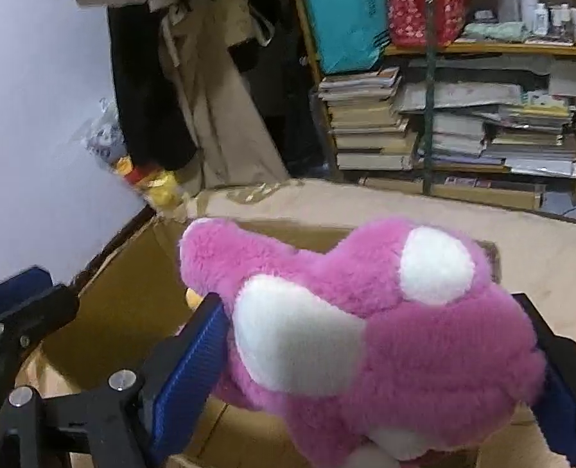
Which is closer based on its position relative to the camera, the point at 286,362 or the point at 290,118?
the point at 286,362

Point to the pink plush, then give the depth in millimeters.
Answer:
[369, 345], 89 millimeters

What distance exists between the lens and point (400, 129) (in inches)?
37.17

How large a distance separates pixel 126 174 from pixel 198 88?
1.041ft

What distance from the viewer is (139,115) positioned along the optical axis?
3.038 ft

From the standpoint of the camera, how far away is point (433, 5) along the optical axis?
0.664 m

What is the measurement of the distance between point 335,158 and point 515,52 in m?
0.568

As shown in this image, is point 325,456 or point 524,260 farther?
point 524,260

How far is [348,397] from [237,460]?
0.200 meters

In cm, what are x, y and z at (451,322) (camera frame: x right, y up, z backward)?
(3.5, -2.0, -8.1)

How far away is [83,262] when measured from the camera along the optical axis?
3.776ft

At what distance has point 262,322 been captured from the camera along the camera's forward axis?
0.098m

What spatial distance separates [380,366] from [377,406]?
1.0 centimetres

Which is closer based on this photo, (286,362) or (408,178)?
(286,362)

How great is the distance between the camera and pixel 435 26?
0.722 m

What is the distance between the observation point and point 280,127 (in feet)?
3.763

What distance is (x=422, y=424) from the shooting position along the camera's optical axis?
8.0 cm

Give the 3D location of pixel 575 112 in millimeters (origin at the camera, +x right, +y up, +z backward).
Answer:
(684, 285, -737)
